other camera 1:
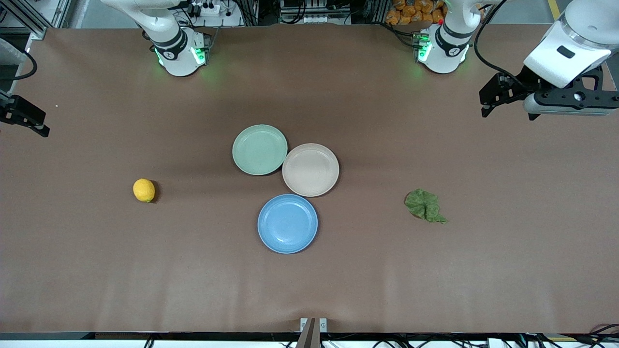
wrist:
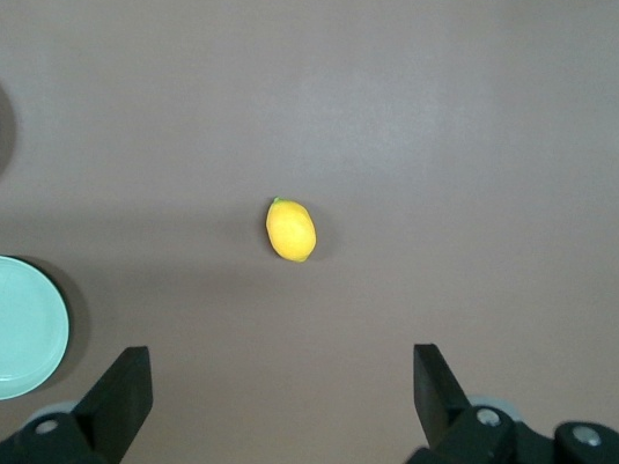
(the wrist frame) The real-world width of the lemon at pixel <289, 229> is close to 6.4 cm.
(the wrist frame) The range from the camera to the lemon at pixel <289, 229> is 57.6 cm.
